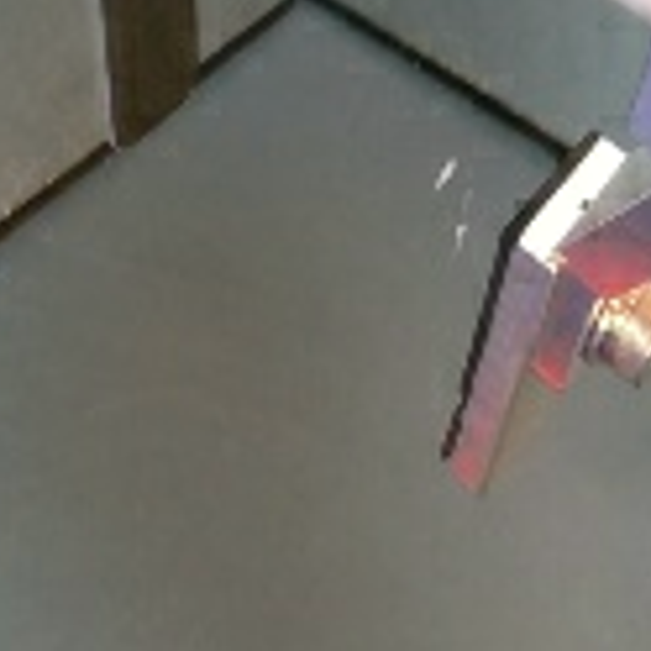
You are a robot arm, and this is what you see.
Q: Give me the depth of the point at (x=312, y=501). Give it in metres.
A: Depth: 0.273 metres.
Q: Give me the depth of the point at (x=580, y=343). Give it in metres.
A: Depth: 0.116 metres.
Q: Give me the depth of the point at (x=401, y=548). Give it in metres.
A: Depth: 0.264 metres.
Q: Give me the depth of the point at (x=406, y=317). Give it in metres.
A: Depth: 0.319 metres.
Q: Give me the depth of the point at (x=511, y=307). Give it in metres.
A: Depth: 0.119 metres.
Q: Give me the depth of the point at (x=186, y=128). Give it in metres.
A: Depth: 0.377 metres.
